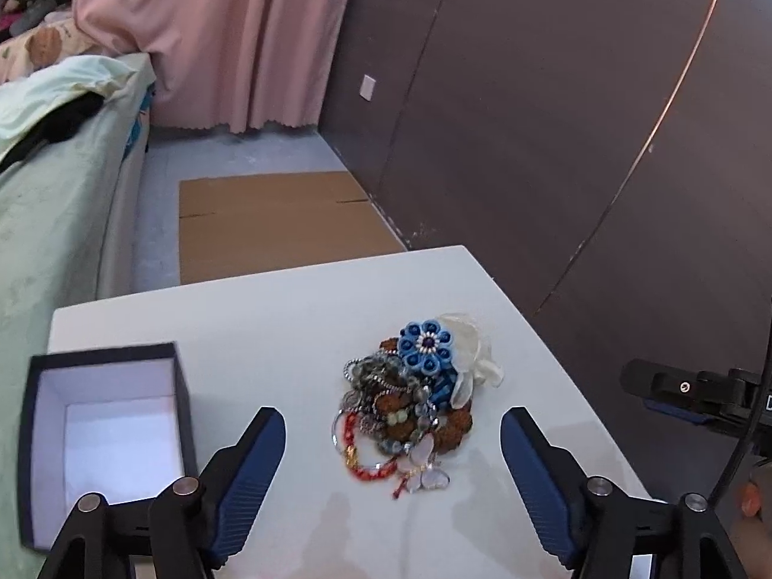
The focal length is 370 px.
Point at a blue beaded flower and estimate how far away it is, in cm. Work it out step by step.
Pixel: (425, 343)
Edges: (397, 348), (451, 348)
Span in the image = 451 - 397 = 54 px
Physical span ≈ 3.8 cm
Depth = focal length · physical span / span in the image = 370 · 3.8 / 54 = 26.0 cm
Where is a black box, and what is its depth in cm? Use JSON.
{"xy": [106, 418], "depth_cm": 18.2}
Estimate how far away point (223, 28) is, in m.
0.983
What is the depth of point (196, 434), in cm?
20.5
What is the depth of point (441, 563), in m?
0.190
